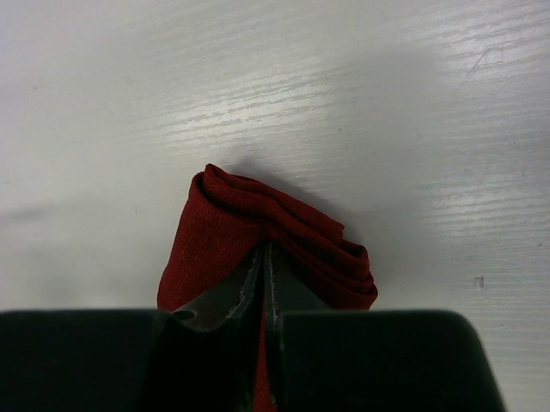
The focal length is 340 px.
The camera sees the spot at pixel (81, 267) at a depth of 20.8 centimetres.
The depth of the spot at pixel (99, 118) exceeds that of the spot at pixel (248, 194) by 3.1 centimetres.
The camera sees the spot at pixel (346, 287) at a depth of 13.6 centimetres.
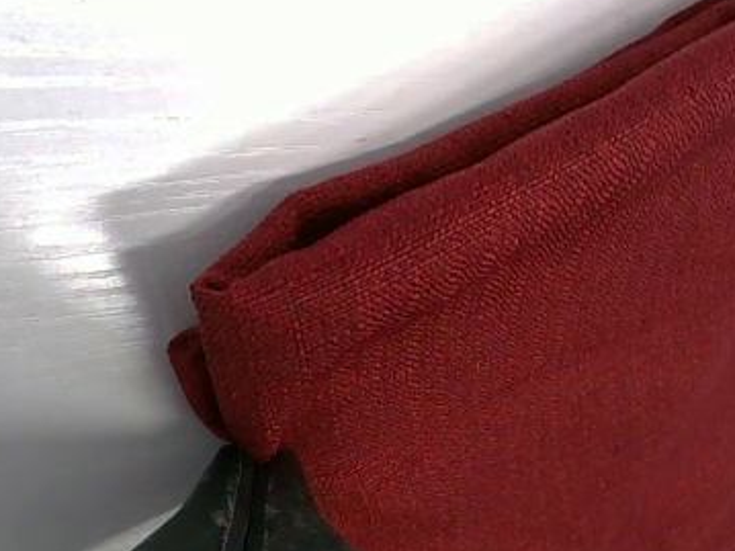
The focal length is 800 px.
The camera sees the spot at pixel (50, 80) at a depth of 10.5 centimetres.
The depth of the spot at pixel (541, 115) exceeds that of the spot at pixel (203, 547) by 6.3 centimetres.
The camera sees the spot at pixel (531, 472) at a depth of 19.5 centimetres.
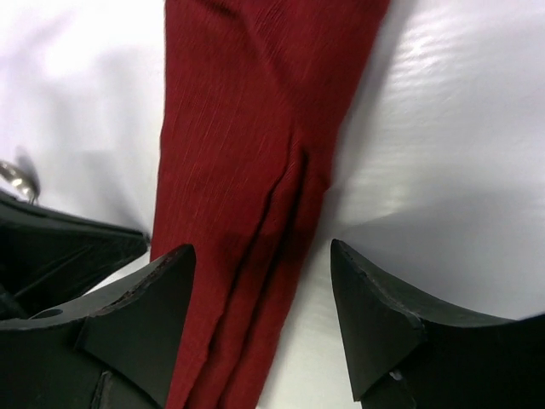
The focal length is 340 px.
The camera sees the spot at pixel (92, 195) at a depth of 27.6 centimetres.
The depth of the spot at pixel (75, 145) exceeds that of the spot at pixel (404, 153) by 14.7 centimetres.
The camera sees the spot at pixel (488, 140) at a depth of 10.2 centimetres.
